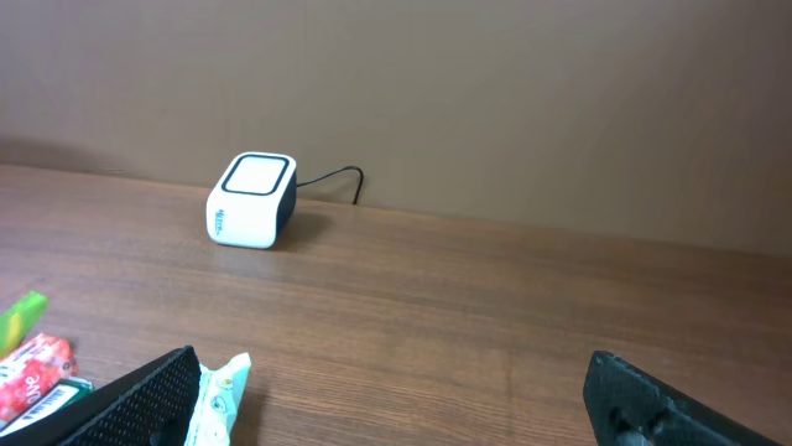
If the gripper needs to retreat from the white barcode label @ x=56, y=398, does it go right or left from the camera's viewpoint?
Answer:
right
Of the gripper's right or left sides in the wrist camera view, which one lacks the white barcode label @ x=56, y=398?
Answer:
right
